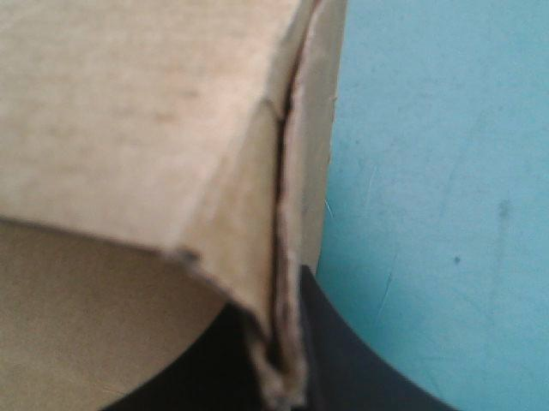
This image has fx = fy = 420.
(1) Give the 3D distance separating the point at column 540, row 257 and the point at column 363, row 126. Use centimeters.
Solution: Roughly 11.6 cm.
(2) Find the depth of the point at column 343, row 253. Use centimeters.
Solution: Somewhere near 23.9 cm.
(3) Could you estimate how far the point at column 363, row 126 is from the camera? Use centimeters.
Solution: It's roughly 25.0 cm from the lens.
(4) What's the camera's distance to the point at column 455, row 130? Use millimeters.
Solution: It's 241 mm away.
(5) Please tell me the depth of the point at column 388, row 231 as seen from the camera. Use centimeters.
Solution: Depth: 23.7 cm.
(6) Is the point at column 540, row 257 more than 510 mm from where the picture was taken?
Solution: Nope
